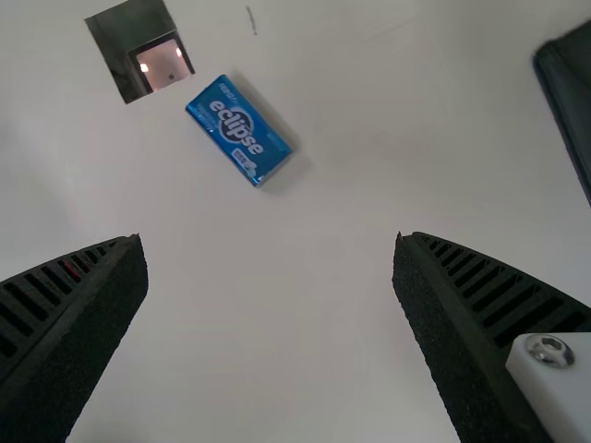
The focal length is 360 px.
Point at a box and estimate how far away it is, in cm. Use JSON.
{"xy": [238, 131], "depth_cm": 25.5}
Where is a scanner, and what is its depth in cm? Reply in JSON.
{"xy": [162, 64], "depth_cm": 26.6}
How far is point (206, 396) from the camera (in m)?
0.285
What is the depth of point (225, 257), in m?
0.277
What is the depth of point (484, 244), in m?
0.284
